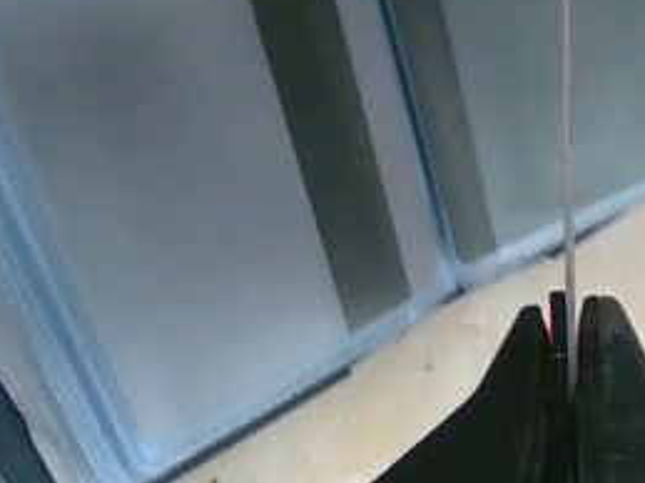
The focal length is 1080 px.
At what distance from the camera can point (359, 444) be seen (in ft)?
0.678

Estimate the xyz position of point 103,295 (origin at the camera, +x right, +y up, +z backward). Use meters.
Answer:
(-0.029, -0.007, -0.162)

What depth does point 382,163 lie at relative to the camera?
6.87 inches

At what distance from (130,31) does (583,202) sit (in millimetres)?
90

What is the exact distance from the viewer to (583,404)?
0.102 meters

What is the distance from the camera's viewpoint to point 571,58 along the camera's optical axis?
187 mm

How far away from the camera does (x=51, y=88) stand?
0.489 feet

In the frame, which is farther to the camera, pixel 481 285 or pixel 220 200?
pixel 481 285

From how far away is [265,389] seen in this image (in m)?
0.179

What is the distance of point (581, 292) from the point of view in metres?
0.224

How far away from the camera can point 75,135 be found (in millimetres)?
153

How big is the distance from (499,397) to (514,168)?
0.293 feet

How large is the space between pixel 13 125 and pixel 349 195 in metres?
0.050

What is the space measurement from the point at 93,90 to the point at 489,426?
0.259ft

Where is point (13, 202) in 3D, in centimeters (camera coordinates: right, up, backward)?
(-3.9, 0.5, -15.2)

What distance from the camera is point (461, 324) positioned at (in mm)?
211

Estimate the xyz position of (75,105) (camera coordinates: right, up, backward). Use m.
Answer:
(-0.031, 0.018, -0.151)

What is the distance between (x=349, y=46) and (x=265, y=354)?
1.97 inches

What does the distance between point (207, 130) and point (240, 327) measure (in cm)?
3.2
